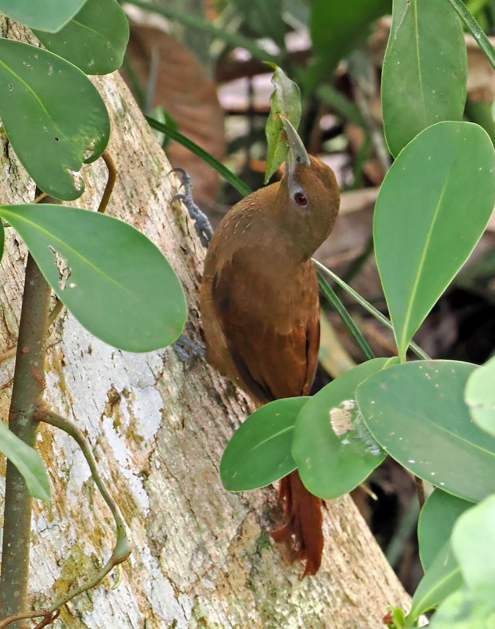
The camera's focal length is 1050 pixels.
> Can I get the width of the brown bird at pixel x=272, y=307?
4.5 centimetres
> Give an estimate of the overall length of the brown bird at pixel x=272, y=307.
18.0 centimetres
